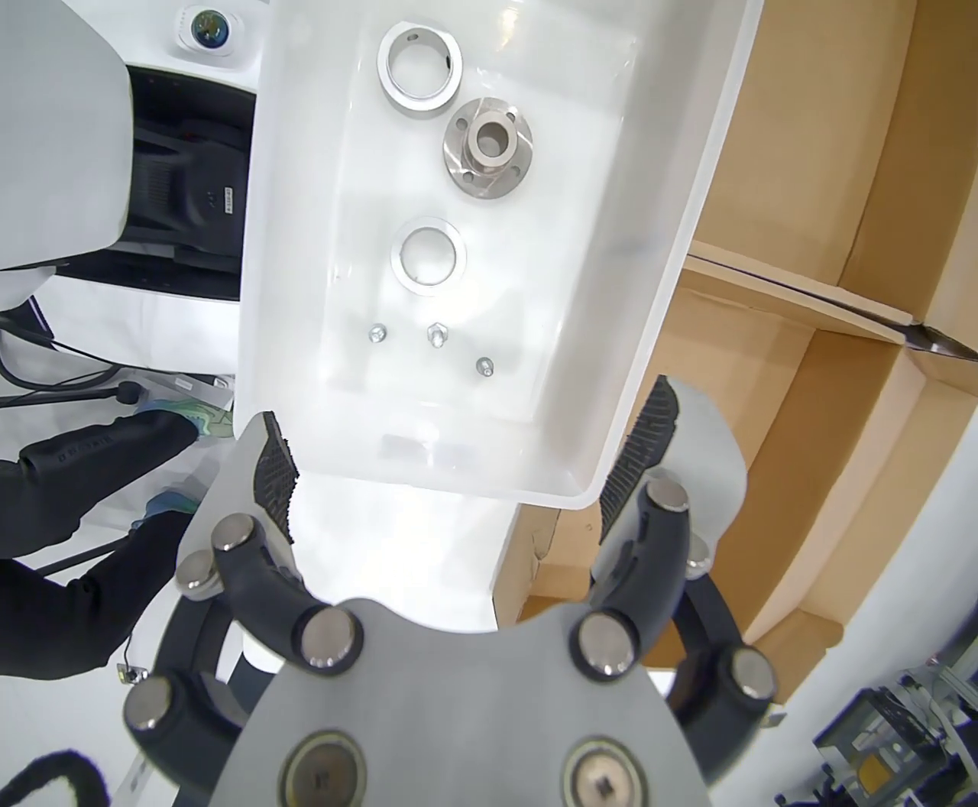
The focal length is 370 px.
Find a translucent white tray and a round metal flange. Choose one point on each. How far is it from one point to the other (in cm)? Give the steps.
Translucent white tray: at (626, 91), depth: about 22.4 cm
Round metal flange: at (487, 144), depth: about 21.7 cm
Offset across the image: about 10.2 cm
Depth offset = 22.4 - 21.7 = 0.7 cm
Total distance = sqrt(offset across the image^2 + depth offset^2) = sqrt(10.2^2 + 0.7^2) = 10.2 cm
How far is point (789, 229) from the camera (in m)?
0.259
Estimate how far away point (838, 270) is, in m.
0.273
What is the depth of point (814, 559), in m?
0.350
